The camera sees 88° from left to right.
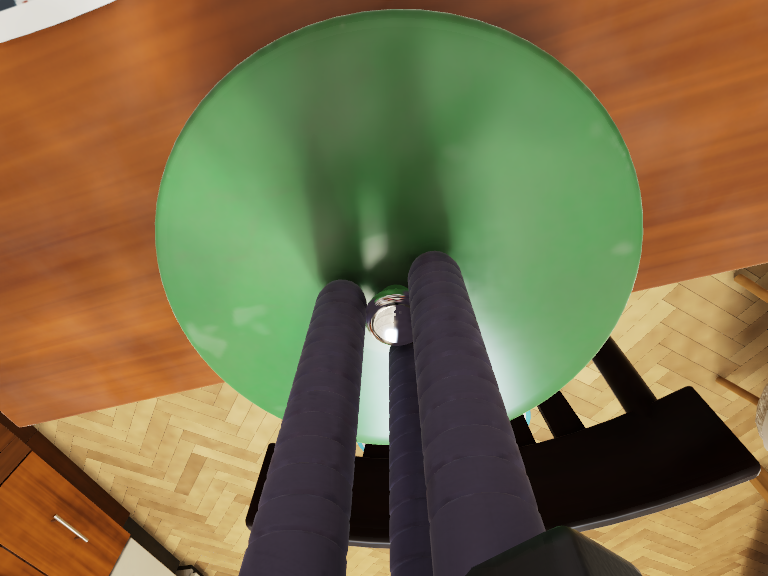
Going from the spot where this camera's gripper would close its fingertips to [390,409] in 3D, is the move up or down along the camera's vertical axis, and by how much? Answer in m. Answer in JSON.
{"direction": "down", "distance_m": 0.032}

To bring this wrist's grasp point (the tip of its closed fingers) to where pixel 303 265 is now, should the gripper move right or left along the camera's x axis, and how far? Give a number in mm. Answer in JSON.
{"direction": "left", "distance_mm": 32}

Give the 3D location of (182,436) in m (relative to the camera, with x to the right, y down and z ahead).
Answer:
(-0.786, 0.579, 1.546)

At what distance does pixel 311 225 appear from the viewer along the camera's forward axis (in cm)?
12.8

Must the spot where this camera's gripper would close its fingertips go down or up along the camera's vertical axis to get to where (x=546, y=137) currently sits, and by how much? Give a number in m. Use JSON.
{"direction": "up", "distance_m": 0.047}

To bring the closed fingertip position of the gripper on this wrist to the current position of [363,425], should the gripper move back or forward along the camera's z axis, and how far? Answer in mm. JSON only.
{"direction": "forward", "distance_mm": 38}

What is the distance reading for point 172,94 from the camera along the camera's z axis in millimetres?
215

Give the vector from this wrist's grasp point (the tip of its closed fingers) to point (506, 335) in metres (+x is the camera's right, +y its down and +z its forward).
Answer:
(0.042, 0.014, 0.009)

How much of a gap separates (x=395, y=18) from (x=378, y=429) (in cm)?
15.4

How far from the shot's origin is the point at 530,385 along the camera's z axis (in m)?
0.164

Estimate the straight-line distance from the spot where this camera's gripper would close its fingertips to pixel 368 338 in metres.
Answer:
0.021

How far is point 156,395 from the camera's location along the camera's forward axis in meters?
0.336

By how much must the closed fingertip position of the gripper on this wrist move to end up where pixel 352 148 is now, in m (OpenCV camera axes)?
(-0.013, -0.045, -0.025)

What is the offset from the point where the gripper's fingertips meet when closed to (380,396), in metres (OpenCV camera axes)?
(-0.006, 0.042, 0.027)

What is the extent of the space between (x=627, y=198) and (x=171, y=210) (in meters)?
0.144

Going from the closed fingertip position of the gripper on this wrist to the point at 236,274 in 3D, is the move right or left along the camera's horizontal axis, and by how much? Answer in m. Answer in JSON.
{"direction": "left", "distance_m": 0.056}

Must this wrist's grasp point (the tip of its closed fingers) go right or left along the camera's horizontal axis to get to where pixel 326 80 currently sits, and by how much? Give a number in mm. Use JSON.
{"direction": "left", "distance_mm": 20}

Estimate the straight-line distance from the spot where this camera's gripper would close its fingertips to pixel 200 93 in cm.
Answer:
16.8

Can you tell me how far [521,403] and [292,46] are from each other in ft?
0.508

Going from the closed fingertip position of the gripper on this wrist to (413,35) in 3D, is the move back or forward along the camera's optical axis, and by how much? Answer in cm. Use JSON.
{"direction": "back", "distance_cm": 3.9}
